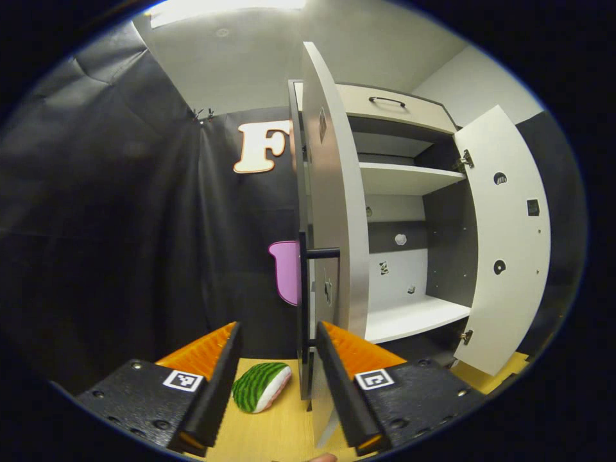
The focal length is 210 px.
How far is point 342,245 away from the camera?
16.6cm

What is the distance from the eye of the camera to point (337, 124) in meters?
0.15

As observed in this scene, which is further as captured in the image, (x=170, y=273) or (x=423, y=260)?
(x=423, y=260)

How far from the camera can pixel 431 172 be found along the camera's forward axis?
1.463ft

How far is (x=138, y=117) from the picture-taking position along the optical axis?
308 millimetres

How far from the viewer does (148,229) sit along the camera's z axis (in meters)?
0.42

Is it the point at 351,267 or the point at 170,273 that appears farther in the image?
the point at 170,273

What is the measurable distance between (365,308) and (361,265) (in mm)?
38

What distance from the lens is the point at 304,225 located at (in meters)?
0.37

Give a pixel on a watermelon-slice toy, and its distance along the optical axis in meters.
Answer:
(260, 386), 0.434 meters

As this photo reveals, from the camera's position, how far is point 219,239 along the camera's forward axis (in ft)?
2.48

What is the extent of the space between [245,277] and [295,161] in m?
0.56

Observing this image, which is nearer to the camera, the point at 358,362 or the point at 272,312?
the point at 358,362

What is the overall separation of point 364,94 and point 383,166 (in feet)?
0.85

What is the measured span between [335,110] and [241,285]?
0.76m

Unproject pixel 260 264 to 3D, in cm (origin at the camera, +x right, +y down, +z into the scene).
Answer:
(-18.1, 14.9, 76.9)

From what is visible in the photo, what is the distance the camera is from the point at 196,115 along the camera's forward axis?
0.70 meters

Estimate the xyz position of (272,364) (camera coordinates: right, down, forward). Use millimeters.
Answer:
(-106, 538, 575)
